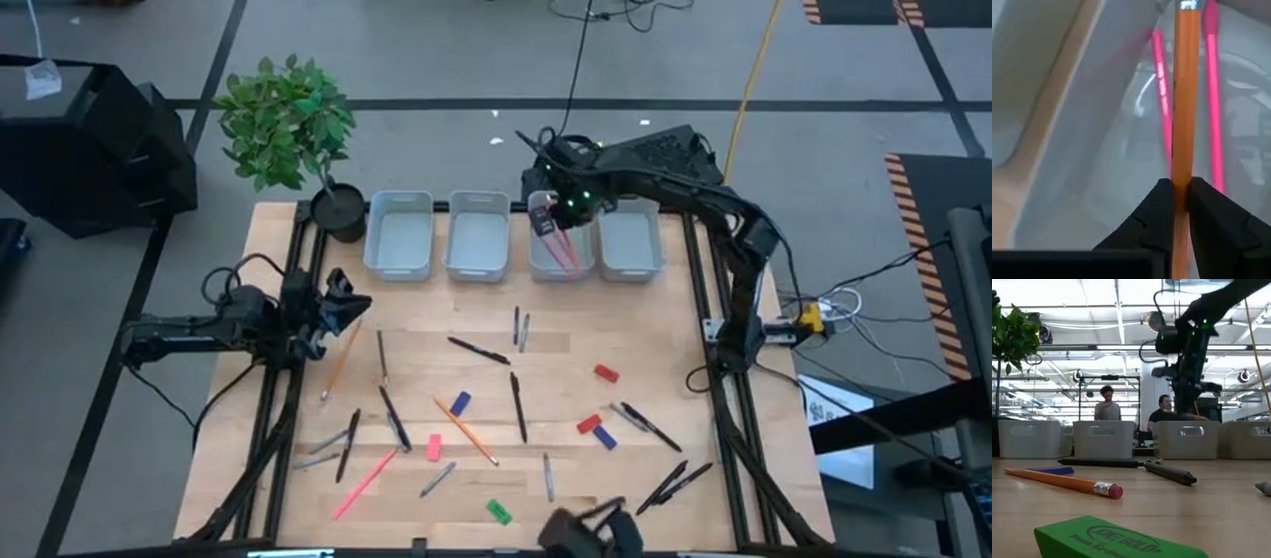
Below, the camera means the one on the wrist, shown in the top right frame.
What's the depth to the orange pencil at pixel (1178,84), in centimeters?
The orange pencil at pixel (1178,84) sits about 8.0 centimeters away.
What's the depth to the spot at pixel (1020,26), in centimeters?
The spot at pixel (1020,26) sits about 15.6 centimeters away.
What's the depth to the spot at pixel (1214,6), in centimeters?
The spot at pixel (1214,6) sits about 18.2 centimeters away.
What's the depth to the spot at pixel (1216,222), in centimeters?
The spot at pixel (1216,222) sits about 7.0 centimeters away.
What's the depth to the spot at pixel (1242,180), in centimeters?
The spot at pixel (1242,180) sits about 19.8 centimeters away.
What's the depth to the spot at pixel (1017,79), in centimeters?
The spot at pixel (1017,79) sits about 18.2 centimeters away.
